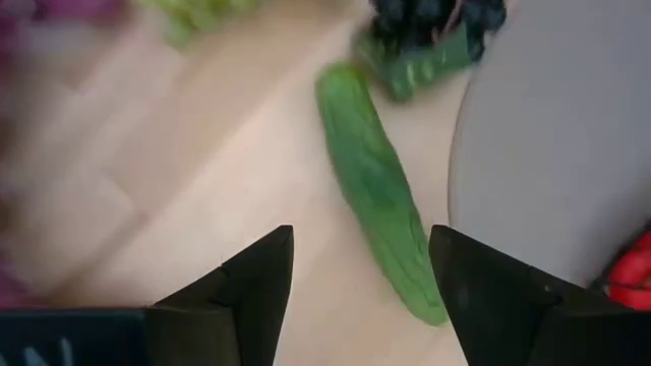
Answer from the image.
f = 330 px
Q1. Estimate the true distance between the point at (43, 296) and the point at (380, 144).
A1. 21.6 centimetres

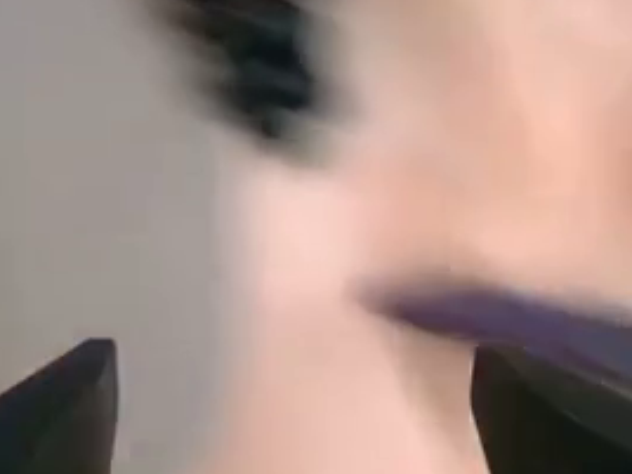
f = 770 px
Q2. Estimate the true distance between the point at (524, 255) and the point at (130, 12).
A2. 17.2 centimetres

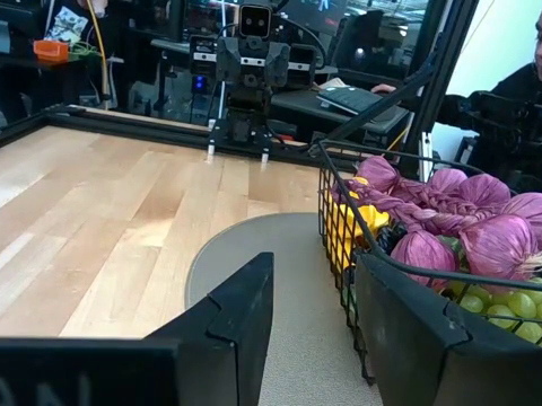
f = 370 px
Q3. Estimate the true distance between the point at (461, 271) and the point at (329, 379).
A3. 13.2 centimetres

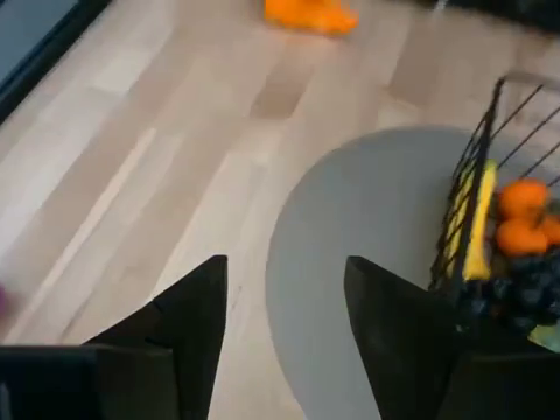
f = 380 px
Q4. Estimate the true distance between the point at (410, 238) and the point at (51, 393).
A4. 38.4 centimetres

